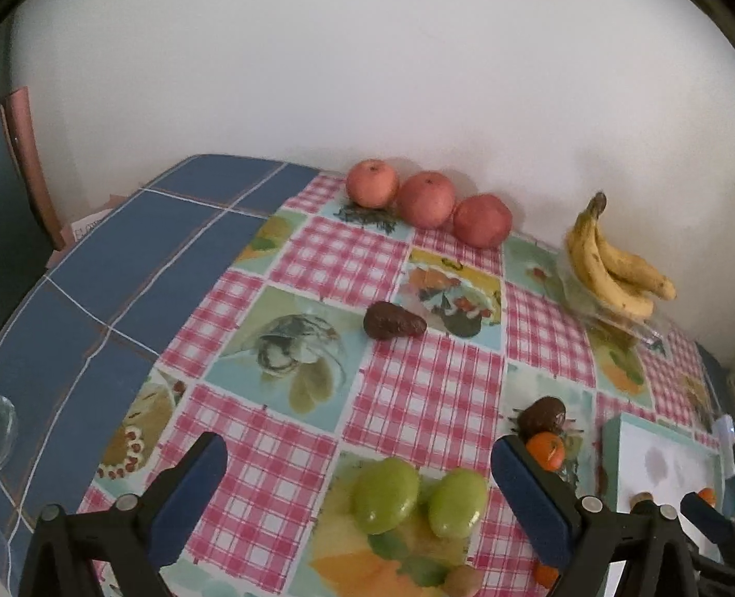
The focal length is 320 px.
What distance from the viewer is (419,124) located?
0.41 m

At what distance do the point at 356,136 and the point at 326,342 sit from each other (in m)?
0.34

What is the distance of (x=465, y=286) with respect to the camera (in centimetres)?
34.1

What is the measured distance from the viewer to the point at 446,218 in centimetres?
39.7

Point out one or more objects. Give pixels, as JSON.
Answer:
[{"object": "clear plastic box", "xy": [620, 321]}]

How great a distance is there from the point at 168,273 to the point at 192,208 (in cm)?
13.6

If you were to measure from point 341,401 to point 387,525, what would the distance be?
0.10 m

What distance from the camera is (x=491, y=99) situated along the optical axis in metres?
0.35

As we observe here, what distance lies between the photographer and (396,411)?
0.776 feet

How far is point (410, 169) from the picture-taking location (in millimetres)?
459

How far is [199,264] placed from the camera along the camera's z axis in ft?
1.03

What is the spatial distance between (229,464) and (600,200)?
1.517ft

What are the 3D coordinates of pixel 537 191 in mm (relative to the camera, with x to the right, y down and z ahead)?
(253, -168, 412)

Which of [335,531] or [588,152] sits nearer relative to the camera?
[335,531]

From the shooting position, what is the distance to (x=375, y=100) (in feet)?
1.33

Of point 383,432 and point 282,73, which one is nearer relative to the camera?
point 383,432

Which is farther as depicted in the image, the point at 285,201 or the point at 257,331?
the point at 285,201

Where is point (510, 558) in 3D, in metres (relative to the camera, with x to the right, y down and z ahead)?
(0.112, 0.190, 0.161)
